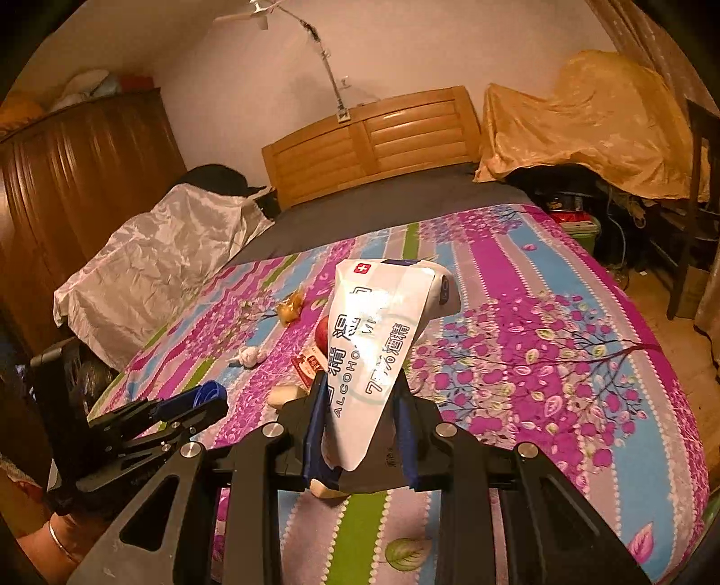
**Along the viewing direction, how far away is the white alcohol wipes packet (cm)? If something is missing from the image, reply "N/A".**
10.8 centimetres

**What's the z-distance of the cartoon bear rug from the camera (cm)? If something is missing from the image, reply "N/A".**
N/A

**Estimate depth: pixel (124, 310). (in cm)**
100.9 centimetres

